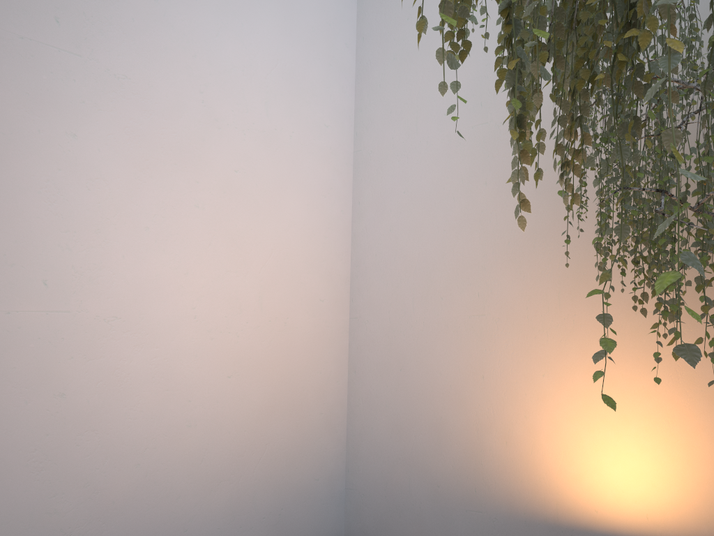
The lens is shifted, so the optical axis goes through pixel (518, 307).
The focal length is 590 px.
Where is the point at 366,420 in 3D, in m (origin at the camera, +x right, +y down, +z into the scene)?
(-0.78, 0.57, 2.97)

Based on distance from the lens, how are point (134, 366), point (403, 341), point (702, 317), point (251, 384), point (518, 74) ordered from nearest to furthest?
1. point (518, 74)
2. point (702, 317)
3. point (134, 366)
4. point (251, 384)
5. point (403, 341)

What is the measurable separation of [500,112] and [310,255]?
44.6 inches

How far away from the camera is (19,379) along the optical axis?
1.86m

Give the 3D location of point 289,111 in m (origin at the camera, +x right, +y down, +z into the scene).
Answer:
(-1.11, -0.92, 2.75)

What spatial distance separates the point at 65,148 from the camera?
1.97m

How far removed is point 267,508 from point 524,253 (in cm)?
160

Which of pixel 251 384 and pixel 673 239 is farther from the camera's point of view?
pixel 251 384

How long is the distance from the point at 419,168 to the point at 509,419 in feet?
4.25

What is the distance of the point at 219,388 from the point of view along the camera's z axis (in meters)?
2.44

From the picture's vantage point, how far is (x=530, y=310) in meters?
2.52

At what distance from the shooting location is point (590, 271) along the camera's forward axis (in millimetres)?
2393

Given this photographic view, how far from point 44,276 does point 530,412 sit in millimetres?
1799

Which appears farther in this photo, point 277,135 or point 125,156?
point 277,135

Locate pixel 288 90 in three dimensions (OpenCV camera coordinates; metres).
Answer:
(-1.12, -1.02, 2.75)

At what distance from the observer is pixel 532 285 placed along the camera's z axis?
2527 millimetres

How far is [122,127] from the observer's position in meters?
2.12

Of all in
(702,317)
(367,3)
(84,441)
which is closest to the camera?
(702,317)

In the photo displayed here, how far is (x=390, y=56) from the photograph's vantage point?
3.00m

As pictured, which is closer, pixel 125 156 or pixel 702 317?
pixel 702 317

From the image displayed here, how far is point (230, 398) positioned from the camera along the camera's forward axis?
2.48 metres

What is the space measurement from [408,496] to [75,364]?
57.9 inches

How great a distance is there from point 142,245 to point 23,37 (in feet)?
2.39
